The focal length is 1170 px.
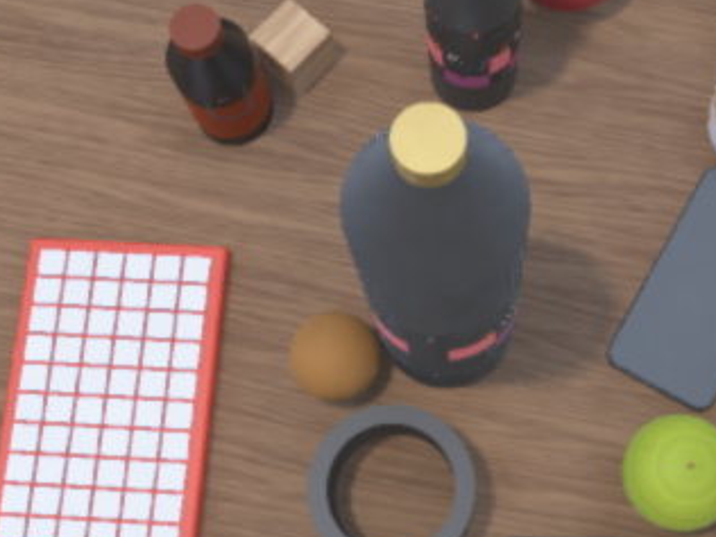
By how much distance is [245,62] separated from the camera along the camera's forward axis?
0.73 m

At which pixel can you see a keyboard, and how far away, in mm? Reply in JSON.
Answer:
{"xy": [98, 490], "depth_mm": 732}

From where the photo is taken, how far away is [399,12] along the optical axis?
32.37 inches

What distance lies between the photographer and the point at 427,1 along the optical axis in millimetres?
686

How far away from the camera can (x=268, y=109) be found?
2.604 feet

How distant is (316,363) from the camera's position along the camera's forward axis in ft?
2.31
